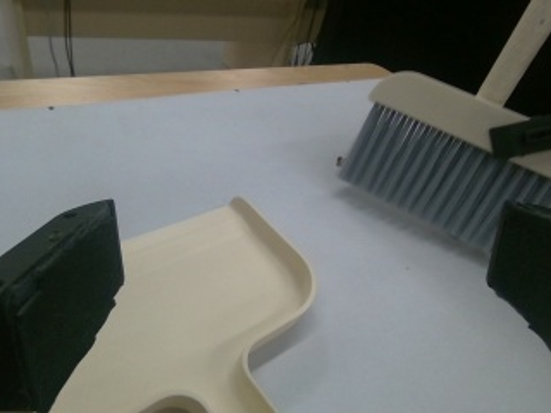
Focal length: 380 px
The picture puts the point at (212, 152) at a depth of three hundred thirty-two millimetres.
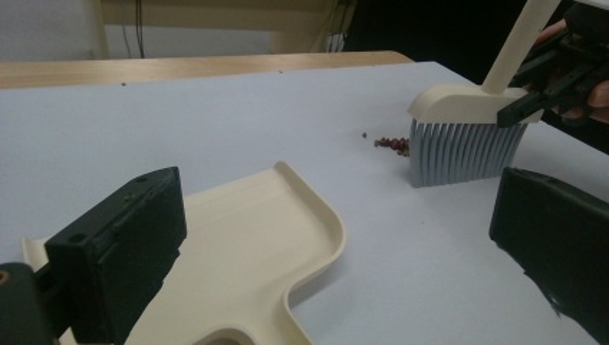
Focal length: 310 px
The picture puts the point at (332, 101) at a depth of four hundred twelve millimetres.
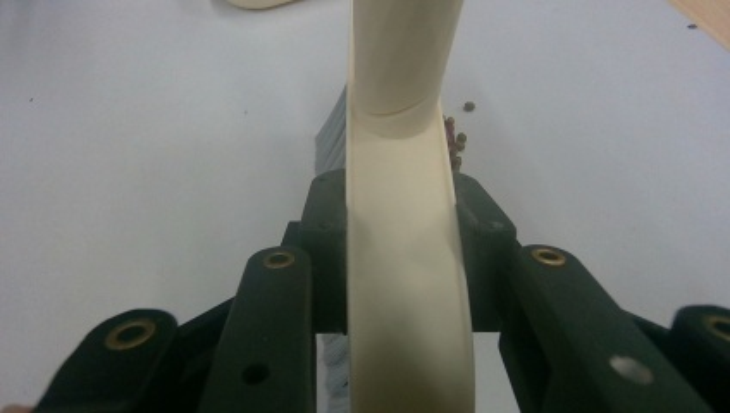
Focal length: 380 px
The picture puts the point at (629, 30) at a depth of two hundred forty millimetres.
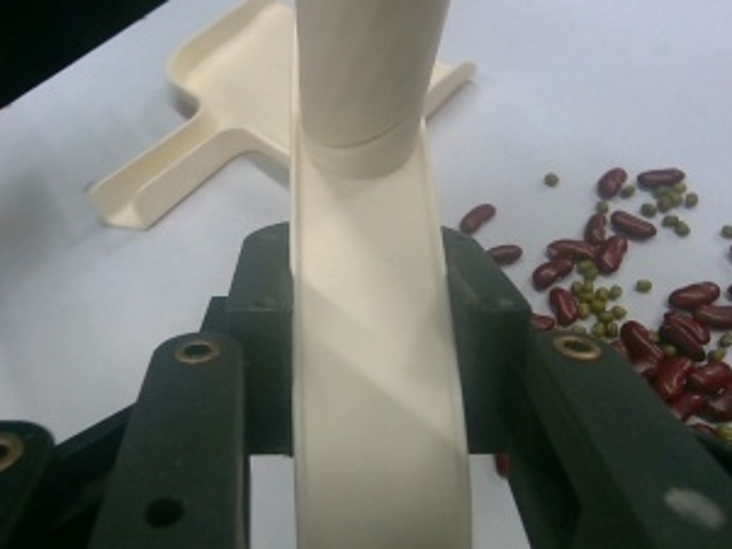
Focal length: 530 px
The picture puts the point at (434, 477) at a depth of seventy-four millimetres.
